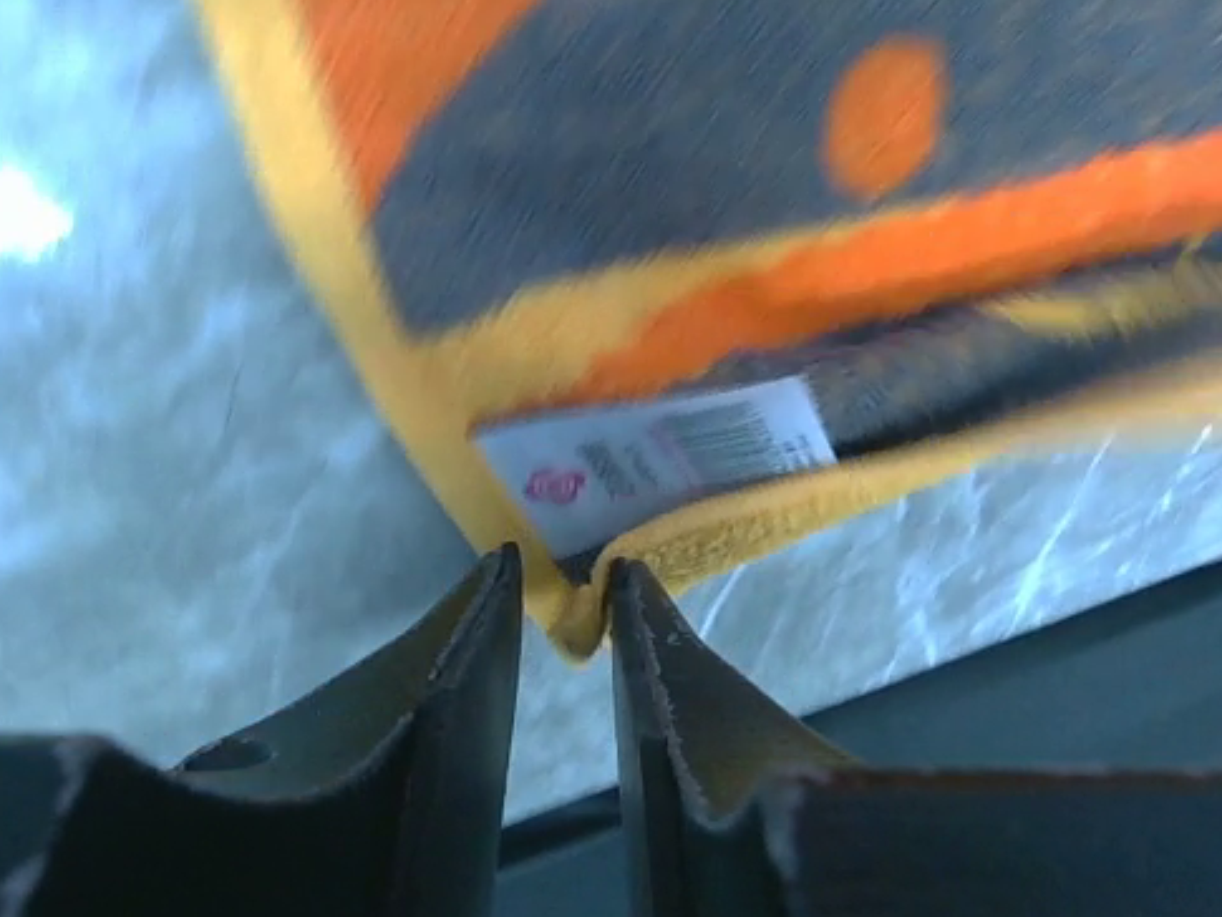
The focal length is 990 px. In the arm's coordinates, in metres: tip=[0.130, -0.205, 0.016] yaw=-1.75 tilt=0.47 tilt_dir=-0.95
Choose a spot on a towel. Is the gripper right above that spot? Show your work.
Towel: at (951, 162)
Going straight down, the gripper lands at: (554, 556)
Offset right in the image ~ 0.059 m
Offset up in the image ~ 0.056 m
Image right, in the arm's axes = (cos(yaw), sin(yaw)) = (cos(-1.75), sin(-1.75)) = (-0.178, -0.984)
Image up, in the arm's axes = (-sin(yaw), cos(yaw)) = (0.984, -0.178)
Move = offset right * image right + offset up * image up = 0.059 * (-0.178, -0.984) + 0.056 * (0.984, -0.178) = (0.045, -0.068) m
Target = tip + move = (0.130, -0.205) + (0.045, -0.068) = (0.175, -0.273) m
Distance to move = sqrt(0.045**2 + (-0.068)**2) = 0.082 m
Lined up (within 0.02 m)? 0.082 >= 0.02, so no
